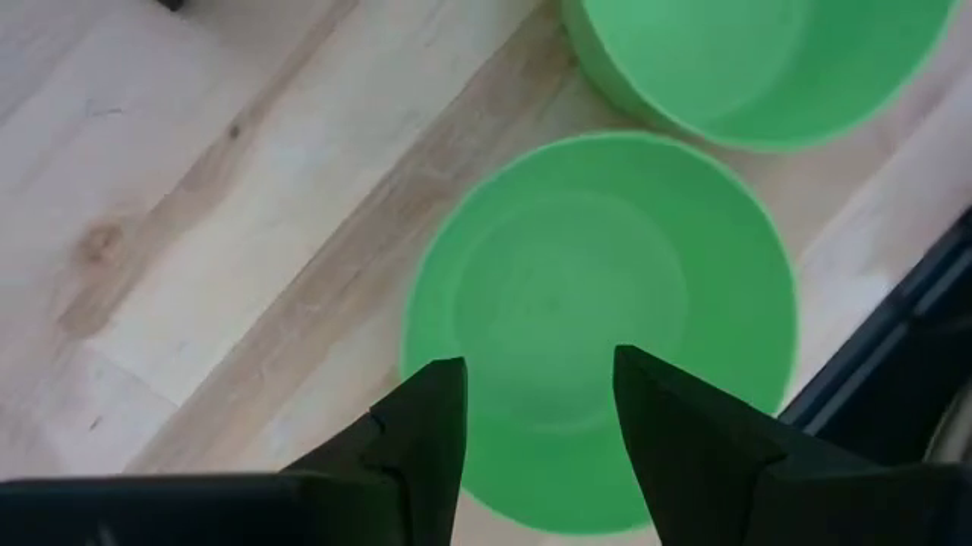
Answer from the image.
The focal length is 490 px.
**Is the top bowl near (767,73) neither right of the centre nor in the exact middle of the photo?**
no

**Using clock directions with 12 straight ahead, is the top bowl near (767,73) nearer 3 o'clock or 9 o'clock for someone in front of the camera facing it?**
9 o'clock

